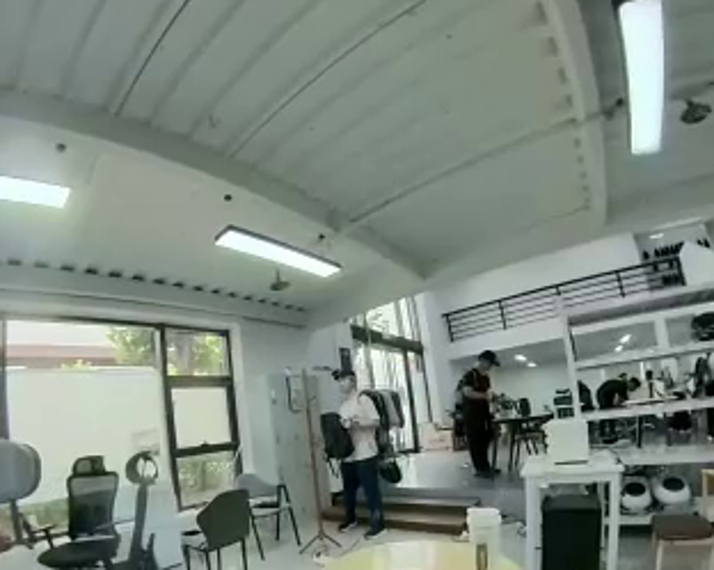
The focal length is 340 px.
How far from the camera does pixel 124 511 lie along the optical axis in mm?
2402

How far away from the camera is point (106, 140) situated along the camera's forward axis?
1.575m

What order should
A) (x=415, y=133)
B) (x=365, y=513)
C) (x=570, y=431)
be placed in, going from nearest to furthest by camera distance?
(x=570, y=431) < (x=415, y=133) < (x=365, y=513)

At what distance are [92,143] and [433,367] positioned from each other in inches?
225.53

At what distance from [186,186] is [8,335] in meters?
2.351

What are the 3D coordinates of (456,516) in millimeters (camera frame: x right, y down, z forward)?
(1153, 2271, 3043)

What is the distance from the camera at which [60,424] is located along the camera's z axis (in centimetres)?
237.9

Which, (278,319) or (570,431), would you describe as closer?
(570,431)

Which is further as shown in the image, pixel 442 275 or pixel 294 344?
pixel 294 344

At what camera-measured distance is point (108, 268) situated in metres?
2.936

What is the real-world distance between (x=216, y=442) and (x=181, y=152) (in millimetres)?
3341

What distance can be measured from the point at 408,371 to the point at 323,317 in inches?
87.64

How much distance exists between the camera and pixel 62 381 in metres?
2.589

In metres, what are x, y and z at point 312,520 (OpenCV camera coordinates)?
(-0.445, 2.786, 3.451)

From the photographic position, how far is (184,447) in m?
3.353

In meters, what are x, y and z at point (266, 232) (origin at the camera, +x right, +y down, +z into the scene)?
(-0.796, -0.500, 3.169)

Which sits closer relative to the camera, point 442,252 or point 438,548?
point 438,548

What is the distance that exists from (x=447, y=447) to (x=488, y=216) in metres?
4.471

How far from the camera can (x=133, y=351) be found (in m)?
3.346

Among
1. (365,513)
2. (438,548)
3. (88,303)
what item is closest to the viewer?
(438,548)

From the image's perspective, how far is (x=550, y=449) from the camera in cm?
203.7

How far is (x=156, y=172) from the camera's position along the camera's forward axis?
84.49 inches

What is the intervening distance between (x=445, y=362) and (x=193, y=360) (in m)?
4.267
